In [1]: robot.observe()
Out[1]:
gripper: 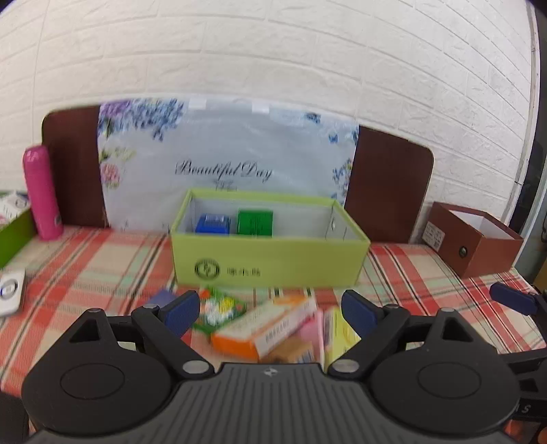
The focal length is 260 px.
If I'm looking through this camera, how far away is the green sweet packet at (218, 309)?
301 millimetres
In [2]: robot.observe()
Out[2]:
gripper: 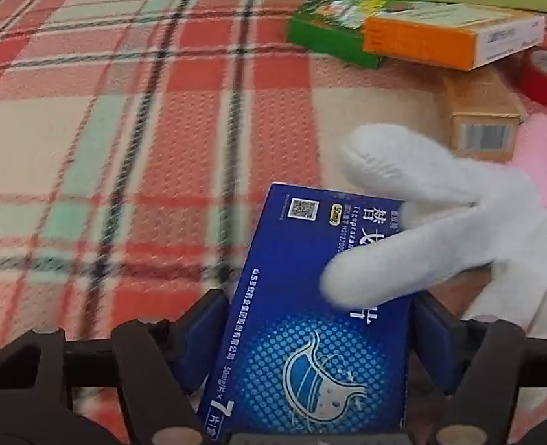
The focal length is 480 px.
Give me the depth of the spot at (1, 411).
63 millimetres
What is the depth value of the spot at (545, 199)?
182 millimetres
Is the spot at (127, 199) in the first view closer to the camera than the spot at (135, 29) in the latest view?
no
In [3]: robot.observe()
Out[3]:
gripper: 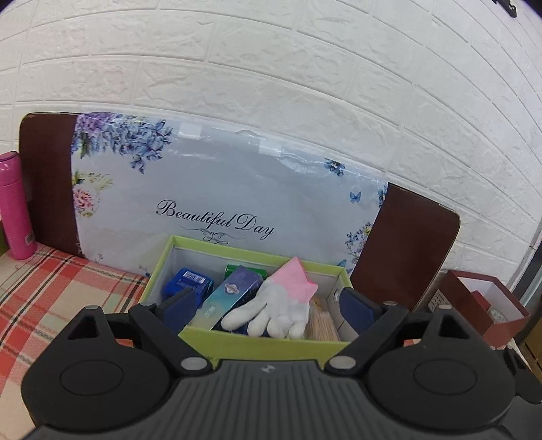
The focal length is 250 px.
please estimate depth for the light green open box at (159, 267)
294 millimetres
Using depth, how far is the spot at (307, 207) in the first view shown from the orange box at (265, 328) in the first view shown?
287 millimetres
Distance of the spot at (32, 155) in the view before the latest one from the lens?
227 millimetres
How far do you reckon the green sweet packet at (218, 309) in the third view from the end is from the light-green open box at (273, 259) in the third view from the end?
99 millimetres
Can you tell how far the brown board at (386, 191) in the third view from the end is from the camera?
497 millimetres
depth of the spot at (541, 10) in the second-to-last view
328 millimetres
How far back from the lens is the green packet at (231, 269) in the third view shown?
367 millimetres
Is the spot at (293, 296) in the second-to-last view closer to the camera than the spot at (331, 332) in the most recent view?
yes
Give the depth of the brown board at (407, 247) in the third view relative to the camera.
401 millimetres
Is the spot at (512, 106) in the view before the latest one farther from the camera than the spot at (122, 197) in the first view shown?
no
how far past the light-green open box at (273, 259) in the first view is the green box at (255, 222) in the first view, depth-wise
116 millimetres
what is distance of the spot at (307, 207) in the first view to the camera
480 millimetres
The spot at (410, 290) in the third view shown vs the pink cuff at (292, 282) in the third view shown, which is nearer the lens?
the pink cuff at (292, 282) in the third view shown
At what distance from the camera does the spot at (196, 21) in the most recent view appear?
242 millimetres
